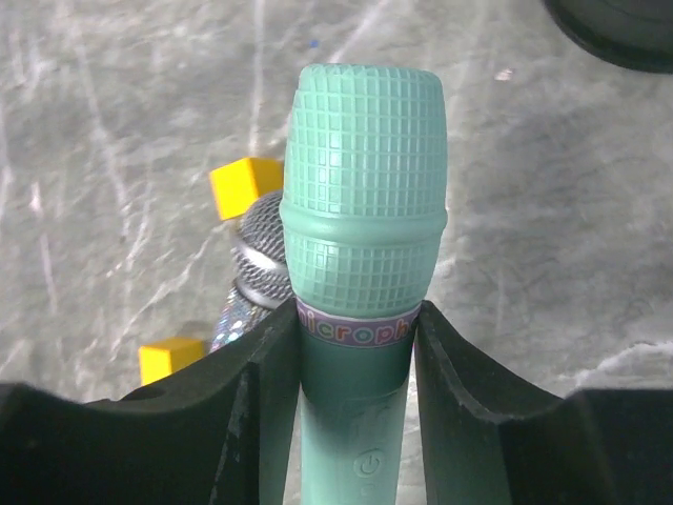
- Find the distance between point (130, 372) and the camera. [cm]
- Estimated at 31.9 cm.
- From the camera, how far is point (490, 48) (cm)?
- I'd estimate 18.3 cm.
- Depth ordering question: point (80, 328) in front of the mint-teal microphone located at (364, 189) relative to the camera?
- No.
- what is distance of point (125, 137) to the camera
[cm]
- Depth: 29.7 cm.
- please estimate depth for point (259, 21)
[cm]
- 23.8 cm or so.
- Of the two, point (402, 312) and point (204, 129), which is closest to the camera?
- It looks like point (402, 312) is nearer.
